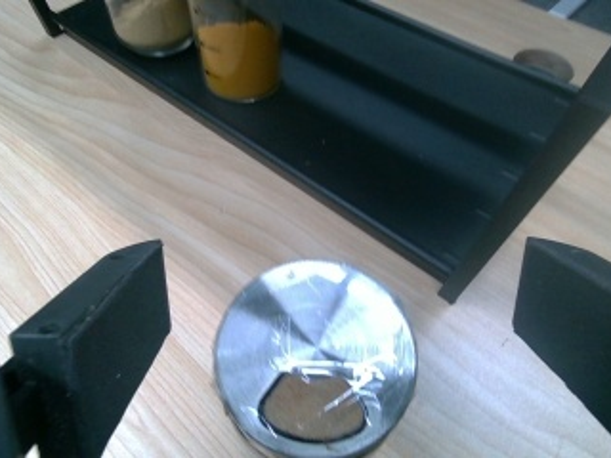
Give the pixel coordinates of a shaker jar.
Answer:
(316, 363)

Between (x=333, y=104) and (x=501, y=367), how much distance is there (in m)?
0.198

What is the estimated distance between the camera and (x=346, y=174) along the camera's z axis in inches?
10.21

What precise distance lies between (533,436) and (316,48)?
0.296 meters

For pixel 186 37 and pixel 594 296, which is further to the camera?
pixel 186 37

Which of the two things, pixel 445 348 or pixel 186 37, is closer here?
pixel 445 348

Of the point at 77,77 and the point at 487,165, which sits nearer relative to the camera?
the point at 487,165

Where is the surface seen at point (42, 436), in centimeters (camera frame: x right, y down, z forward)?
(-3.9, 3.1, 6.1)

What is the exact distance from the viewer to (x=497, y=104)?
0.299 m

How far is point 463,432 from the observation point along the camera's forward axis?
0.622 feet

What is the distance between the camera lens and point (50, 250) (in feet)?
0.776

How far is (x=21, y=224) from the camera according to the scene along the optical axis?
0.246m

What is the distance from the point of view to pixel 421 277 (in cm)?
23.3

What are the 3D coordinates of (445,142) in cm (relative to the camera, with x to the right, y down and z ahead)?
(9.3, -5.8, 27.6)

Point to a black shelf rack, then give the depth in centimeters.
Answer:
(432, 180), 25.7 centimeters

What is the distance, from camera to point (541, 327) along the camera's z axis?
87mm

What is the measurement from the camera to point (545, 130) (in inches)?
11.15

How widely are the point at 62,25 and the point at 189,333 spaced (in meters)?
0.301

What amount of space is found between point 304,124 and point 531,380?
20.0cm
